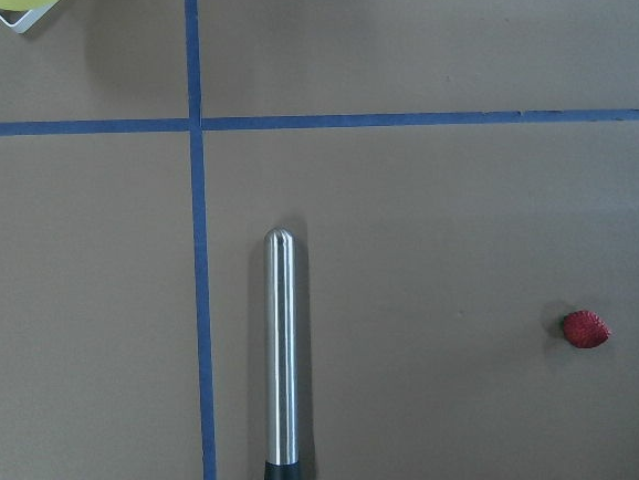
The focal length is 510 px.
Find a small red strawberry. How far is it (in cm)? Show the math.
Position in the image: (587, 331)
Edges: (572, 342), (598, 316)
Span in pixels = √((598 − 572)² + (342 − 316)²) = 37 px
Real span ≈ 3.0 cm
Distance = focal length × real span ÷ span in pixels = 510 × 3.0 ÷ 37 = 41.4 cm
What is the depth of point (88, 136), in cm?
39.0
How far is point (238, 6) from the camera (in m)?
0.40
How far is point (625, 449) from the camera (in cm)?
42.8
